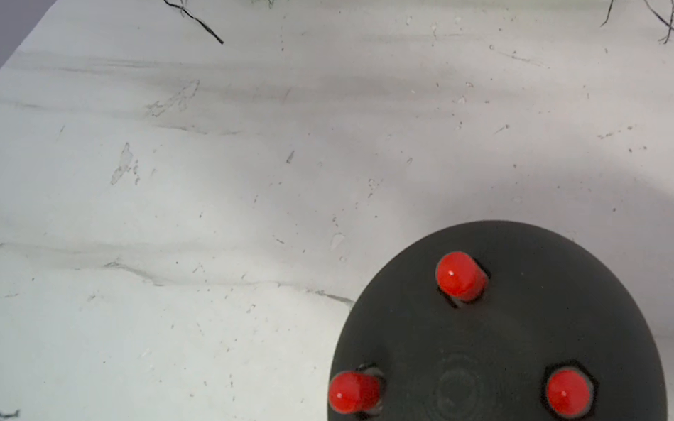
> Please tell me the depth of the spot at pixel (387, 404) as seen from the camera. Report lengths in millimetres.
129 mm
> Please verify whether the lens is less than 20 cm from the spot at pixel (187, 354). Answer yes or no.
No
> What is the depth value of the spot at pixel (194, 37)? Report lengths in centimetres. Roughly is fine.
40 cm
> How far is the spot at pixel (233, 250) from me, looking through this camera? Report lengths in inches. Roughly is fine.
13 in
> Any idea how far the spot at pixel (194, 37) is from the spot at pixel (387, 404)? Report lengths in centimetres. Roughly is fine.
33 cm
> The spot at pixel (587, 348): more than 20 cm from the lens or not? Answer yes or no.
No
